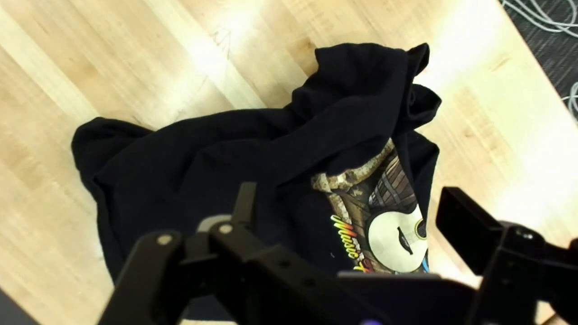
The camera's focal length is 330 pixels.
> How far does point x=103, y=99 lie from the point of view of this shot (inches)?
About 13.0 inches
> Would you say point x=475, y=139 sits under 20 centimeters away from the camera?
No
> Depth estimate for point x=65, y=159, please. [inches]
About 13.2 inches
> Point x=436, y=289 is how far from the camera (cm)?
About 9.0 centimeters
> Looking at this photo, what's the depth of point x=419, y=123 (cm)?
About 29.1 centimeters
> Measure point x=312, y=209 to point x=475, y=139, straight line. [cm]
About 21.2 centimeters
